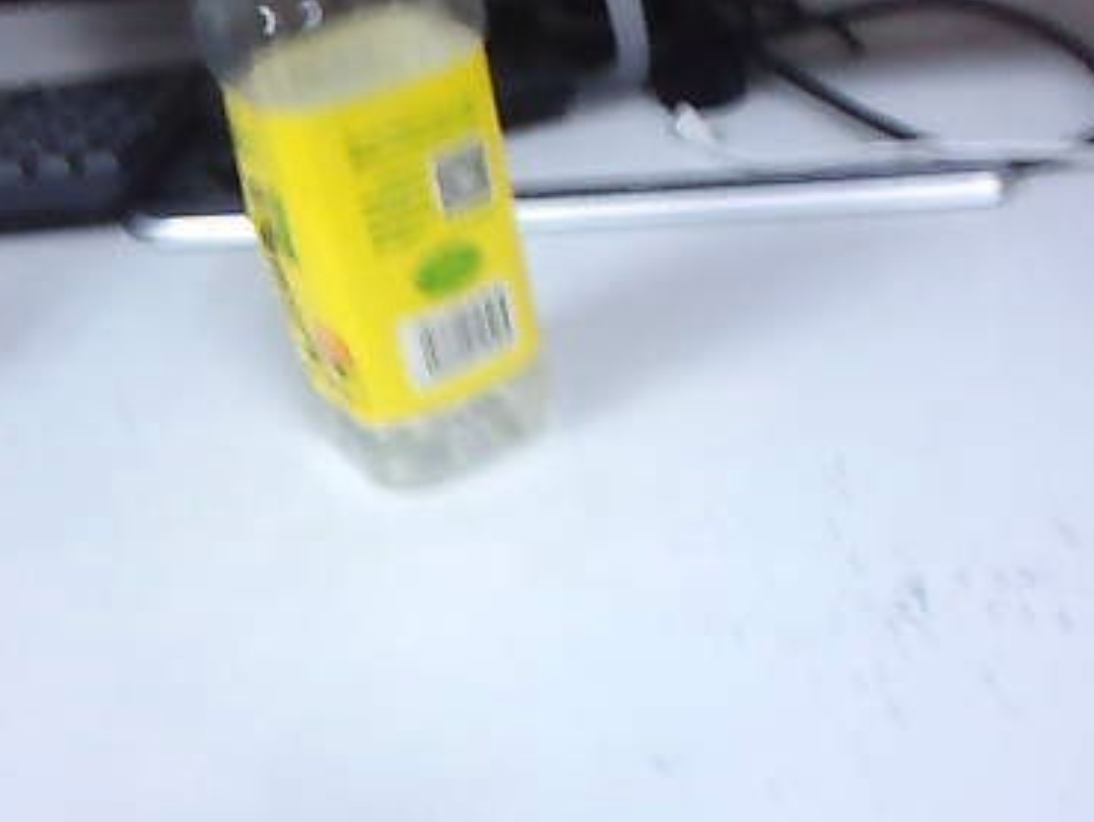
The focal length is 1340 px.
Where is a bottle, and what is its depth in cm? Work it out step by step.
Position in the image: (335, 4)
Edges: (234, 144), (490, 80)
Size in pixels = √((490 − 234)² + (144 − 80)²) = 264 px
Actual size ≈ 6.0 cm
Distance = focal length × actual size ÷ size in pixels = 1340 × 6.0 ÷ 264 = 30.5 cm
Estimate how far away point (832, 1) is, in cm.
55.8
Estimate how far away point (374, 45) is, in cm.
29.0
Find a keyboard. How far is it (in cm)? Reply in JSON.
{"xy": [13, 158], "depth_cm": 52.3}
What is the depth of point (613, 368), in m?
0.376
